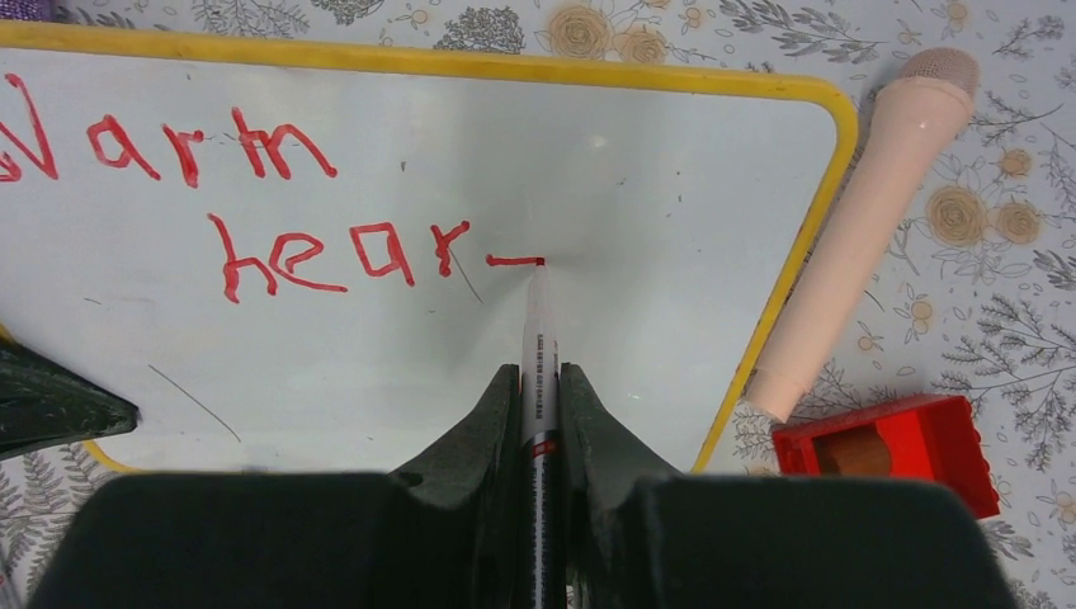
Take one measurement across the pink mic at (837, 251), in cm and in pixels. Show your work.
True span ≈ 23.1 cm
Edges: (749, 401), (957, 51)
Span in pixels = √((957 − 749)² + (401 − 51)²) = 407 px
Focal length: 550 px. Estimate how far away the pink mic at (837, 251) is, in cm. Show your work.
Distance = focal length × true span / span in pixels = 550 × 23.1 / 407 = 31.2 cm
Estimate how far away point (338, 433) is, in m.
0.255
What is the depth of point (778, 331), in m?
0.310
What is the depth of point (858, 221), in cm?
30.6
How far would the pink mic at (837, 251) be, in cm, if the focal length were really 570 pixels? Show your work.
Distance = focal length × true span / span in pixels = 570 × 23.1 / 407 = 32.4 cm
